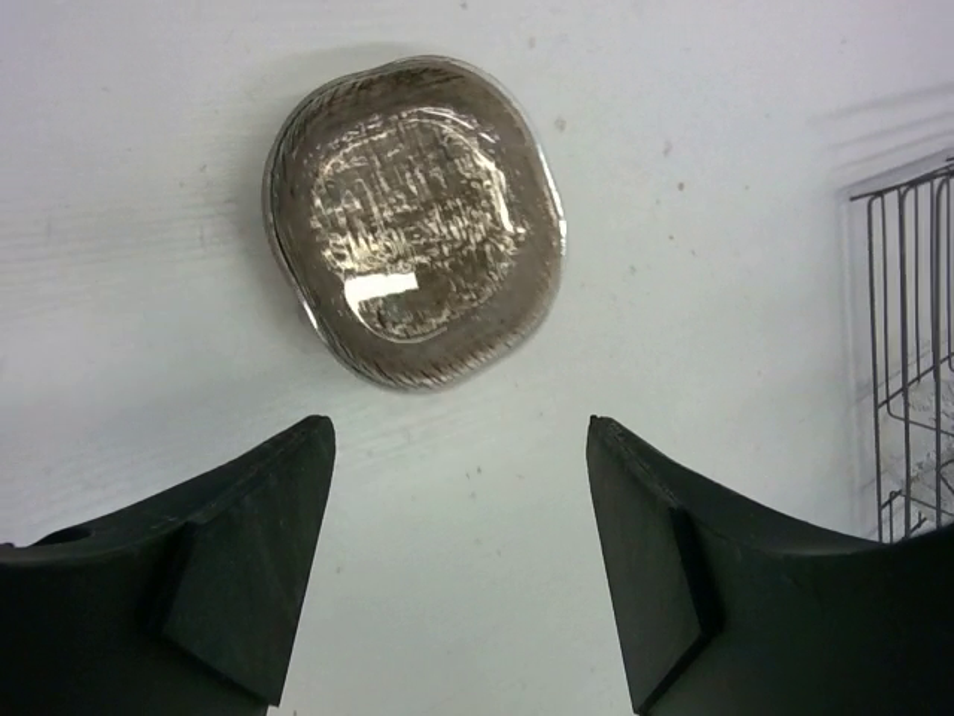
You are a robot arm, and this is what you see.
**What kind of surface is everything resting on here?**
A whitish, speckled flat surface

**What's the distance to the glossy grey-brown rounded plate at (415, 221) from the camera position?**
28.4 cm

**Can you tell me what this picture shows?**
A shiny grey-brown rounded dish sits on a pale surface between two dark gripper fingers, with part of a dark wire rack or basket at the right edge.

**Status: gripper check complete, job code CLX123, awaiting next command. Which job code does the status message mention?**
CLX123

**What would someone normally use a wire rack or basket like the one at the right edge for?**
It is normally used for holding or storing things while letting air through.

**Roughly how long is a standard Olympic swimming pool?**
50 metres

**In this image, is the glossy grey-brown rounded plate at (415, 221) narrower than 8.3 cm?**
nope

